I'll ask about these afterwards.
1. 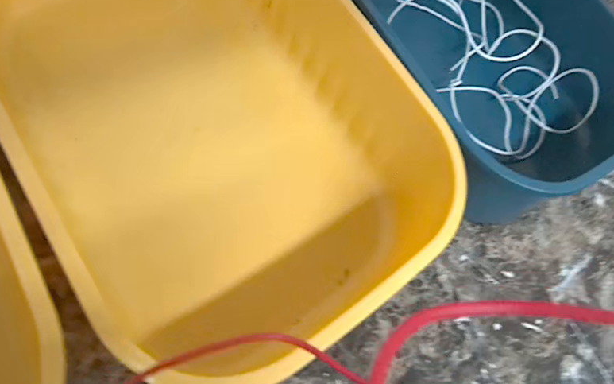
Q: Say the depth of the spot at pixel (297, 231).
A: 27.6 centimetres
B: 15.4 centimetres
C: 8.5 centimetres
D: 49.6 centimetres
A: A
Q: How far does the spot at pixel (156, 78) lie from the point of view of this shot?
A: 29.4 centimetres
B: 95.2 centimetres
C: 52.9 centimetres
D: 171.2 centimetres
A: A
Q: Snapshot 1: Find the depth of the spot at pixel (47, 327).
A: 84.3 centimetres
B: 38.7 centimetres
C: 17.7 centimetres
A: C
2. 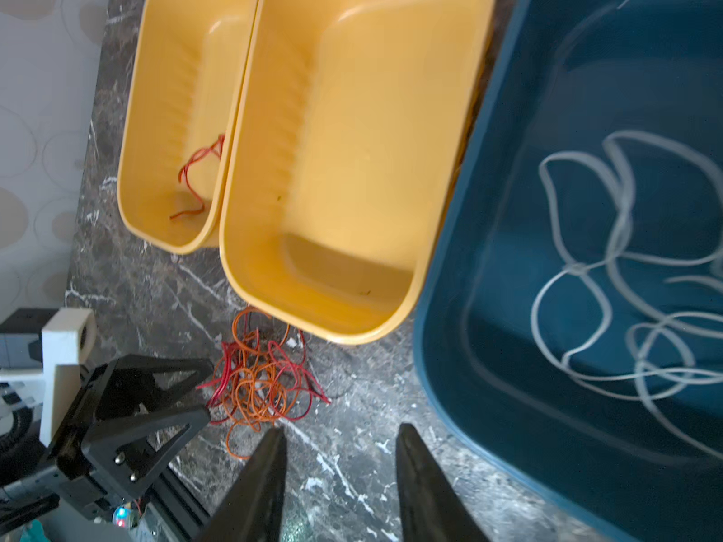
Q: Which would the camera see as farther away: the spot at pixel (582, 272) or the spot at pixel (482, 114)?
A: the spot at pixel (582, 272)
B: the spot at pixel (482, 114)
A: A
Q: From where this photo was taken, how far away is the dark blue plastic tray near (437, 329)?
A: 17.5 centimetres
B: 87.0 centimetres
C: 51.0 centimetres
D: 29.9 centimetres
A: A
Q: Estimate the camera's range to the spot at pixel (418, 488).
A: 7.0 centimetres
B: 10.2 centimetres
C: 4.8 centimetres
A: A
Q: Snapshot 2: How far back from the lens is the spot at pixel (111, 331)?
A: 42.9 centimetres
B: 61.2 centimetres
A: A
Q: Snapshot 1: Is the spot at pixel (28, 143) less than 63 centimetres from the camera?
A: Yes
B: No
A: A
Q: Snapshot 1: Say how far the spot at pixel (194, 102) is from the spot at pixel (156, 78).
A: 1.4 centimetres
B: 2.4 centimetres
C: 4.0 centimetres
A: B
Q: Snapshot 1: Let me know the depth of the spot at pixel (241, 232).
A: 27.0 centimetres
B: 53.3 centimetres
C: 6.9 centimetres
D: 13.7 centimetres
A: A
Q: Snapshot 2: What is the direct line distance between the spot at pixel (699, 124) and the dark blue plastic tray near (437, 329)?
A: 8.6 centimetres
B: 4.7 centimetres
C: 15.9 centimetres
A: C
